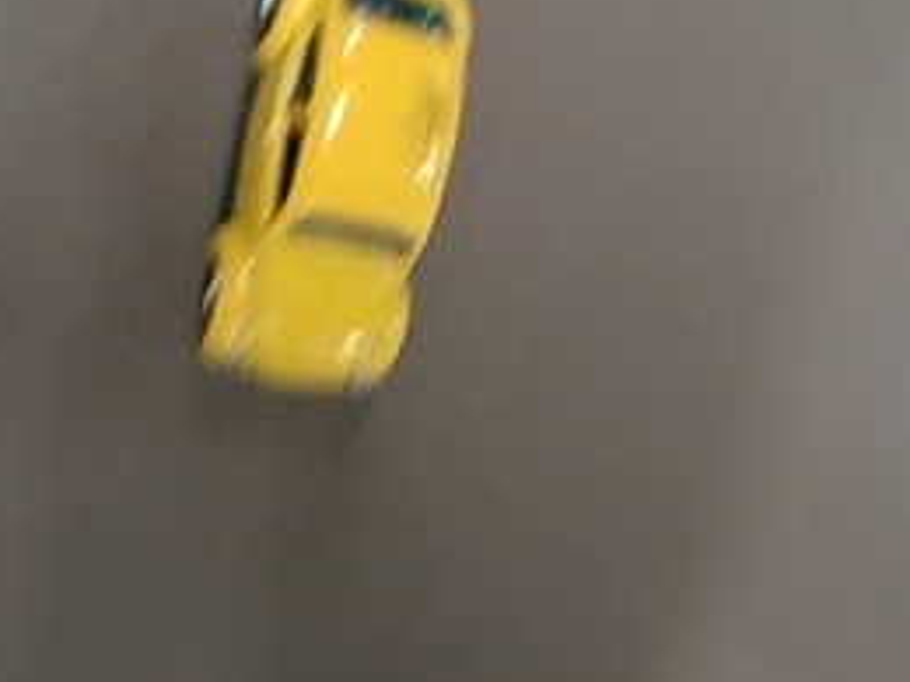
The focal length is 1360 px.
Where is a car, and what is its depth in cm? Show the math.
Location: (337, 152)
Opposite edges: (238, 135), (451, 178)
Span in pixels = sqrt((451 - 238)^2 + (178 - 135)^2) = 217 px
Actual span ≈ 4.9 cm
Depth = focal length * actual span / span in pixels = 1360 * 4.9 / 217 = 30.7 cm
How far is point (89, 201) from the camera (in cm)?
30.9
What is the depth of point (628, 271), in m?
0.36
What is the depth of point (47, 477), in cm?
31.9
